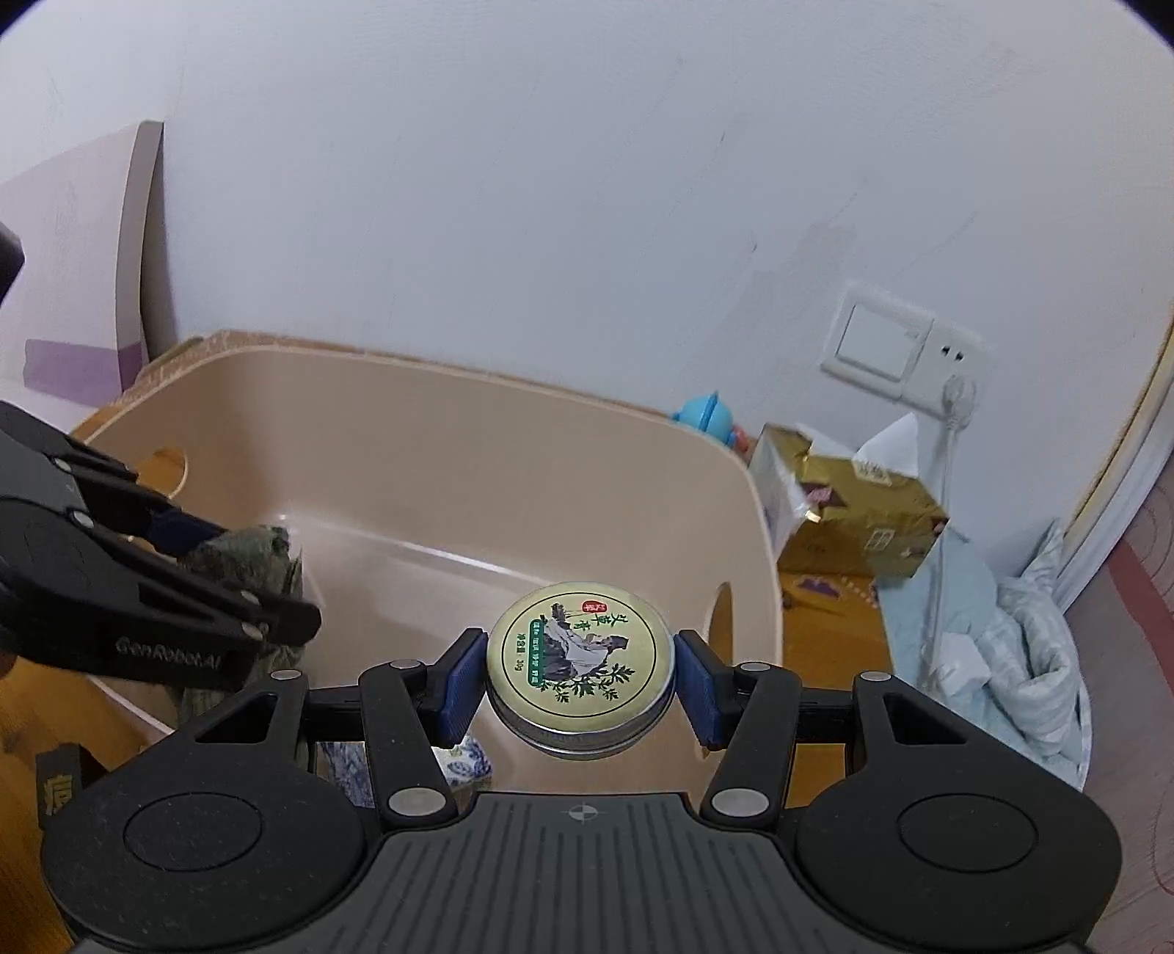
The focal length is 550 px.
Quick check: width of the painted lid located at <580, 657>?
4.5 centimeters
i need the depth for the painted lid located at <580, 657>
13.0 centimeters
